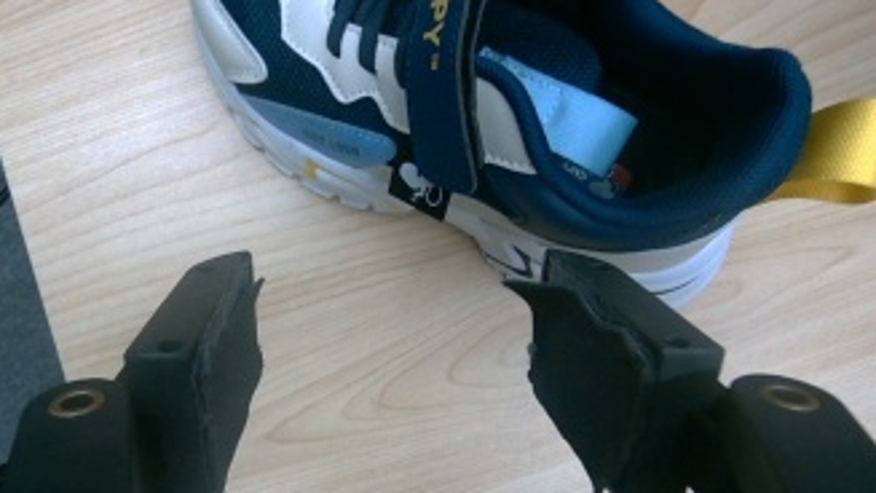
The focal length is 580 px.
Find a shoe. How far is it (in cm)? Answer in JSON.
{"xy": [531, 113], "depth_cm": 15.1}
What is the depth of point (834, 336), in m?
0.236
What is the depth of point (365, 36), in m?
0.181
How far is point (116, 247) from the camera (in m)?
0.238
